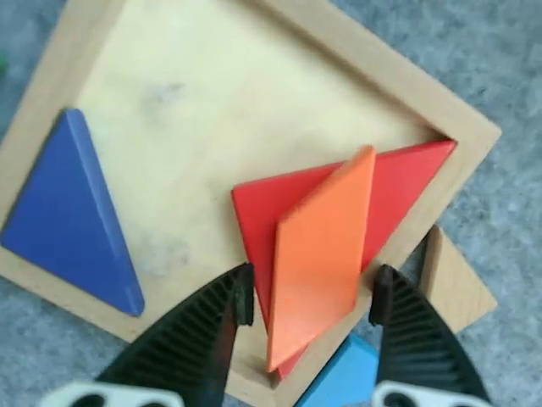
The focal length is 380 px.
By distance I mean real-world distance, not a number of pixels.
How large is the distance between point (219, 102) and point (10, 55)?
63 millimetres

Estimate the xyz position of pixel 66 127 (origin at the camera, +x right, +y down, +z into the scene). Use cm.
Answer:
(-6.0, -2.1, 10.7)

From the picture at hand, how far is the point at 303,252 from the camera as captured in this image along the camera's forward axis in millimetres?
112

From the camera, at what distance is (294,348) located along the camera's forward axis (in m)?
0.120

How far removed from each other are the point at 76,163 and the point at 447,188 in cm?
10.8

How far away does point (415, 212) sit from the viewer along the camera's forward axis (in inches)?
4.56

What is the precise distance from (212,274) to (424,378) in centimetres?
7.2

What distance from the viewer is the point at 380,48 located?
0.347ft

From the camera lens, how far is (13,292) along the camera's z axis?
5.10 inches

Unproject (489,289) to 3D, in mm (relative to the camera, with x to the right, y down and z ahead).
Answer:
(71, 29, 131)

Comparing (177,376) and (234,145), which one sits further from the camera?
(234,145)

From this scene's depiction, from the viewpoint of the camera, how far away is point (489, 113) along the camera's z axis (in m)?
0.117

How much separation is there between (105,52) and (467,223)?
0.403 feet

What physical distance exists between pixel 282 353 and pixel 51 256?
7.7 cm

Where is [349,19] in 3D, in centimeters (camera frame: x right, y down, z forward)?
(1.8, -5.0, 10.4)

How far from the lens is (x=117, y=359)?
81 millimetres

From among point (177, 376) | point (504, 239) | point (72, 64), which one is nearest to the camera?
point (177, 376)

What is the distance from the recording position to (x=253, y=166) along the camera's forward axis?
11.8cm

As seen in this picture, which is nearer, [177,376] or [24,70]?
[177,376]

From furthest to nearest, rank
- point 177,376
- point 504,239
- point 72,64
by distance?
point 504,239 → point 72,64 → point 177,376

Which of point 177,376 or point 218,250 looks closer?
point 177,376

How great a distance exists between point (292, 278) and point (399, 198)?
4.0 cm

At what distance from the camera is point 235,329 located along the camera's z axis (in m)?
0.107
